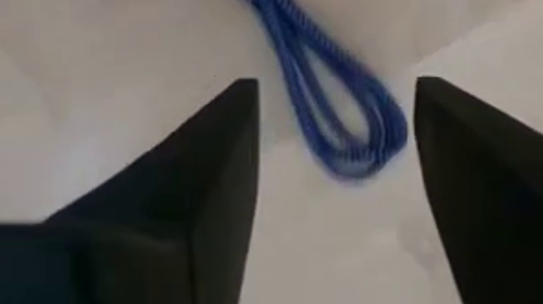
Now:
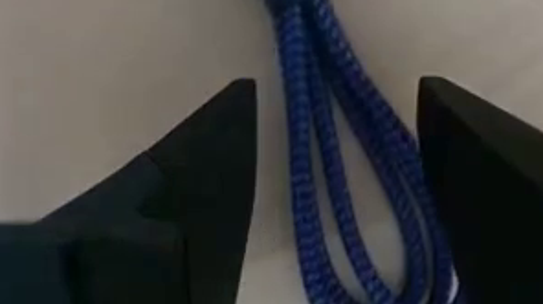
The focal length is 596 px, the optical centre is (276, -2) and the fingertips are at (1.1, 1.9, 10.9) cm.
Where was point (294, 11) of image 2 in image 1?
[269, 8]
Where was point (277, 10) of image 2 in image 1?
[259, 7]
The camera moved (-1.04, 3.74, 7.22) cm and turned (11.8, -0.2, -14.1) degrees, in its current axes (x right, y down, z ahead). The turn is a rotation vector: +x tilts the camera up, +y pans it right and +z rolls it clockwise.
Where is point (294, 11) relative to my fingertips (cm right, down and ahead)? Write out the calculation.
Match in image 1: (269, 8)
Lens distortion: small
Corrected for the turn = (269, 8) rotated by (-11.8, 0.2, 14.1) degrees = (253, 130)
Parallax in y = 130 − 11 = 119 px
Pixels from centre = 130 − (-2) = 132 px
Depth = (focal length × move down − pixels from centre × move ahead) / parallax = (596 × 3.74 − 132 × 7.22) / 119 = (2229.04 − 953.04) / 119 = 1276 / 119 = 10.7 cm
Right of the camera = (x − centre x) × depth / focal length = (294 − 276) × 10.7 / 596 = 0.3 cm
Down from the camera = (y − centre y) × depth / focal length = (11 − (-2)) × 10.7 / 596 = 0.2 cm
From the fingertips = (right, down, depth) − fingertips = (0.3, 0.2, 10.7) − (1.1, 1.9, 10.9) = (-0.8, -1.7, -0.2) cm
Between the fingers? maybe
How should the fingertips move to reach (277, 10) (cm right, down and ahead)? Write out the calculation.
Match in image 1: (259, 7)
Lens distortion: small
Corrected for the turn = (259, 7) rotated by (-11.8, 0.2, 14.1) degrees = (244, 126)
Parallax in y = 126 − 10 = 116 px
Pixels from centre = 126 − (-2) = 128 px
Depth = (focal length × move down − pixels from centre × move ahead) / parallax = (596 × 3.74 − 128 × 7.22) / 116 = (2229.04 − 924.16) / 116 = 1304.88 / 116 = 11.2 cm
Right of the camera = (x − centre x) × depth / focal length = (277 − 276) × 11.2 / 596 = 0.0 cm
Down from the camera = (y − centre y) × depth / focal length = (10 − (-2)) × 11.2 / 596 = 0.2 cm
From the fingertips = (right, down, depth) − fingertips = (0.0, 0.2, 11.2) − (1.1, 1.9, 10.9) = (-1.1, -1.7, 0.3) cm
Between the fingers? maybe
